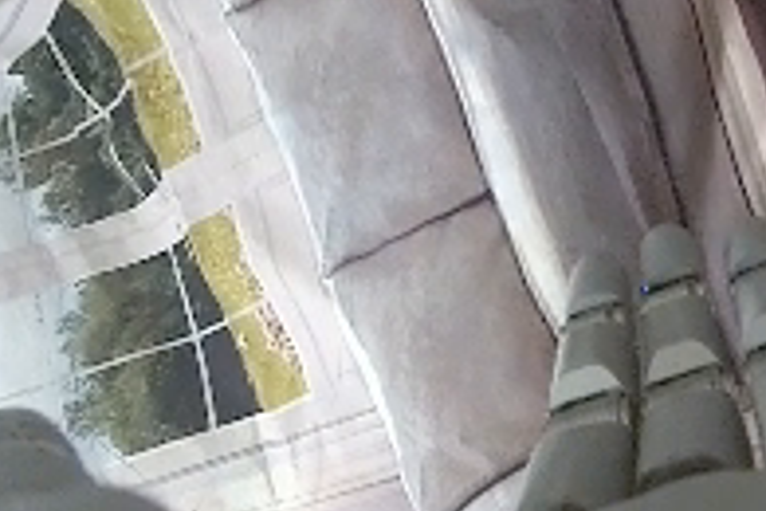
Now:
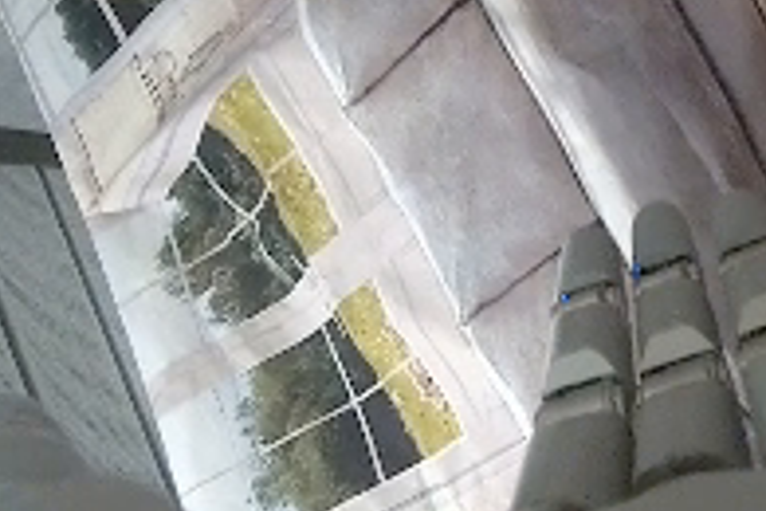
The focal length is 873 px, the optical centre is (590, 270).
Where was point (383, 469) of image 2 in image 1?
[215, 415]
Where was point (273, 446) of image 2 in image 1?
[94, 369]
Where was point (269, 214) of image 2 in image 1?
[125, 113]
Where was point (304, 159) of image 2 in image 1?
[172, 60]
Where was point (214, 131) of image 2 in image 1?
[72, 8]
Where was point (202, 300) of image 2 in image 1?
[35, 194]
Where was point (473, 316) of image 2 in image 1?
[337, 269]
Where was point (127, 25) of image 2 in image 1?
out of view
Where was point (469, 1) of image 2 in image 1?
out of view
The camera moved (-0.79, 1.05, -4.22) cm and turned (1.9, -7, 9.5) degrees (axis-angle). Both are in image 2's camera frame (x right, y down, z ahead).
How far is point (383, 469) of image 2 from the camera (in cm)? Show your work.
Same point in image 1: (215, 415)
Lens distortion: small, but non-square pixels can throw off triangulation
Depth by eye ≈ 79.7 cm
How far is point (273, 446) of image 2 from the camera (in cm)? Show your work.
Same point in image 1: (94, 369)
Lens distortion: small, but non-square pixels can throw off triangulation
Depth by eye ≈ 82.7 cm
